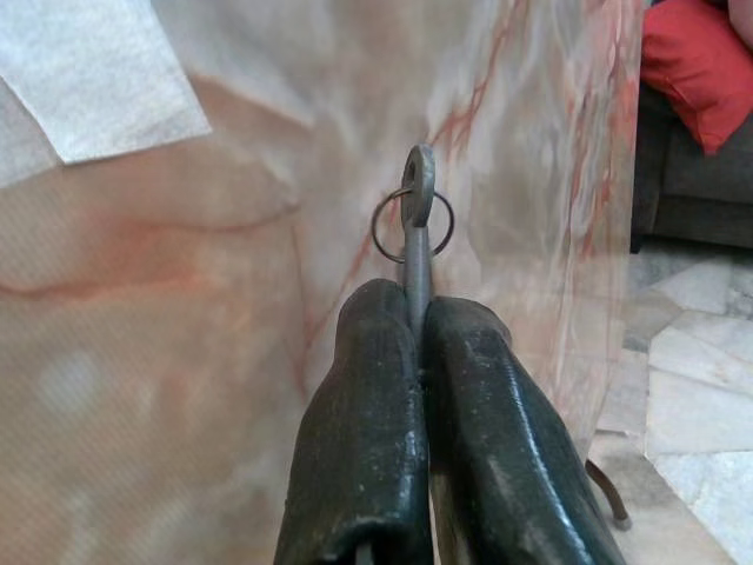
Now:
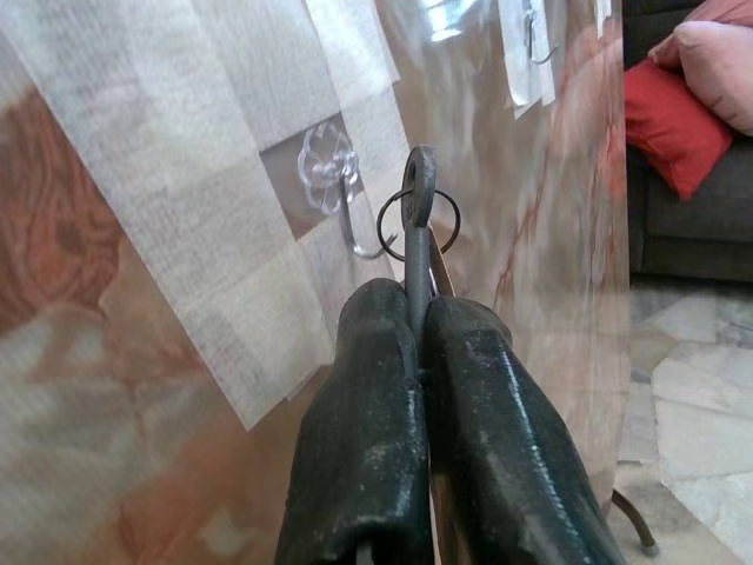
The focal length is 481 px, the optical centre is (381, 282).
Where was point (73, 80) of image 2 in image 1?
out of view
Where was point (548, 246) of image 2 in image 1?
[490, 172]
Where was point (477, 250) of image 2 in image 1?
[314, 145]
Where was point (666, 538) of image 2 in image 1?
[641, 512]
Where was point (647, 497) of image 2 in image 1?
[627, 470]
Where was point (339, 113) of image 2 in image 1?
out of view
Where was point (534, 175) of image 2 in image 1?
[463, 63]
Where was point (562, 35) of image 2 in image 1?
out of view
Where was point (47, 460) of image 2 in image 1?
out of view
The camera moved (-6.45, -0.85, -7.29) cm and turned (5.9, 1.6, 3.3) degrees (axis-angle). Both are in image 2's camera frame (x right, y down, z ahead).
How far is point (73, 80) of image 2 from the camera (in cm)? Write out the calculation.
Match in image 1: out of view, so can't triangulate
Depth by eye ~ 7.3 cm
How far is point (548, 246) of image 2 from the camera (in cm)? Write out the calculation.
Match in image 1: (490, 172)
Lens distortion: small
Without the rotation = (490, 172) rotated by (-5.9, -1.6, -3.3) degrees = (469, 218)
Disparity in x = 469 - 548 = -79 px
Pixels from centre = 469 - 381 = 88 px
Depth = (focal length * move right - pixels from centre * move ahead) / disparity = (481 * (-6.45) - 88 * (-7.29)) / (-79) = (-3102.45 - (-641.52)) / (-79) = -2460.93 / (-79) = 31.2 cm
